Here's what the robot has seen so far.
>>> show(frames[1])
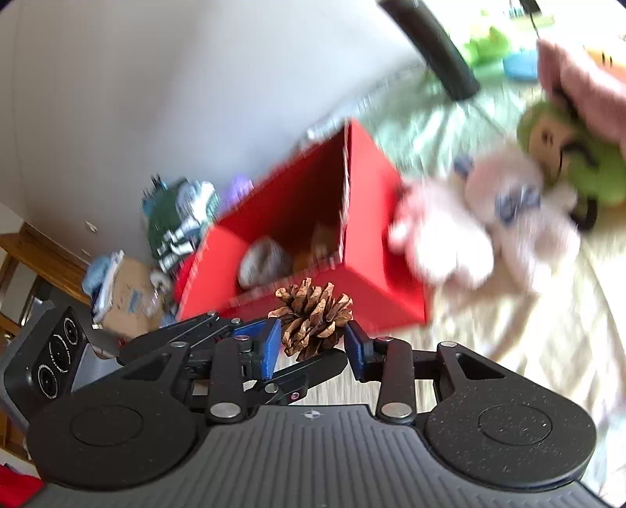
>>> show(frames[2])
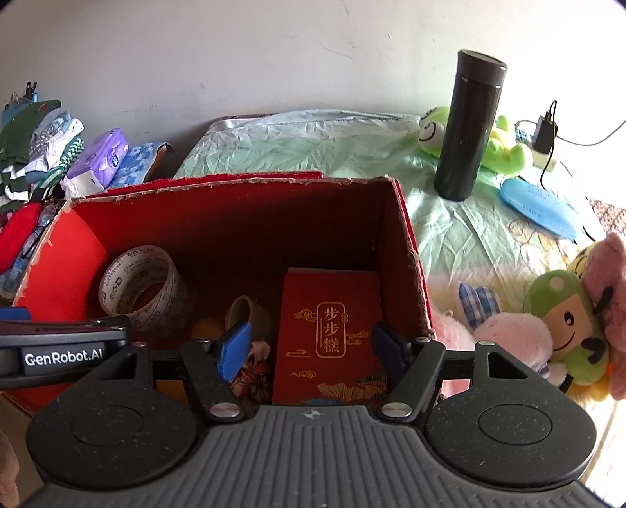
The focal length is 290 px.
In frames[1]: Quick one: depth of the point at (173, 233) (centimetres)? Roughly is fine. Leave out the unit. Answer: 80
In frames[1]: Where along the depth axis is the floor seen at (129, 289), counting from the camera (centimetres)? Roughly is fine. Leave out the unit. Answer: 114
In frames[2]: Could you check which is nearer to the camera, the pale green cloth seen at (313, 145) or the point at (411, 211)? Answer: point at (411, 211)
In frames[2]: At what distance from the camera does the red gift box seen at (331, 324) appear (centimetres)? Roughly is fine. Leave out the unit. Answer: 22
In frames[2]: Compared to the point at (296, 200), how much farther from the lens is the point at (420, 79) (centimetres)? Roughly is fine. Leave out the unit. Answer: 26
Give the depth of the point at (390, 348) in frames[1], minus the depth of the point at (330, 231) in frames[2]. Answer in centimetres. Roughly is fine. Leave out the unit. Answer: -14
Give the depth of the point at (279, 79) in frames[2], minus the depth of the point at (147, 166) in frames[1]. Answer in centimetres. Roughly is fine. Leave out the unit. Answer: -46
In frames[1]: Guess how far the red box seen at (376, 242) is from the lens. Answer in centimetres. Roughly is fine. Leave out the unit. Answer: 23
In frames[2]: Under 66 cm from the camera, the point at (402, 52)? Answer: yes
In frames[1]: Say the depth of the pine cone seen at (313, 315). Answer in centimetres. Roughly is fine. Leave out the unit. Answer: 13
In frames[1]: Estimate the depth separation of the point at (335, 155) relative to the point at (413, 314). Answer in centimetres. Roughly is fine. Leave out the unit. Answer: 9
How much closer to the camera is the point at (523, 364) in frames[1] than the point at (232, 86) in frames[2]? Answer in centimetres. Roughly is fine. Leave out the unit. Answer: 33
